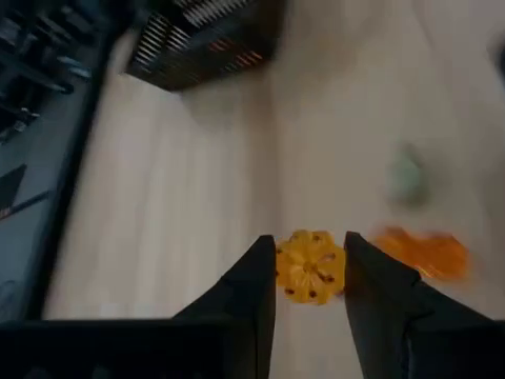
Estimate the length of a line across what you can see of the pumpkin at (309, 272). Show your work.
Physical size: about 2.1 cm
Edges: (308, 303), (312, 232)
Size in pixels = sqrt((312 - 308)^2 + (303 - 232)^2) = 71 px
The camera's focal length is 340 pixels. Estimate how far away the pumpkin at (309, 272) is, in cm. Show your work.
Depth = focal length * physical size / size in pixels = 340 * 2.1 / 71 = 10.1 cm
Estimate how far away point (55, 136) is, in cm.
278.2
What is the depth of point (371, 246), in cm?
9.4
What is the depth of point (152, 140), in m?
0.34
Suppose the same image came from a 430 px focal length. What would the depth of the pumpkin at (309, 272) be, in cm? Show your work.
Depth = focal length * physical size / size in pixels = 430 * 2.1 / 71 = 12.7 cm
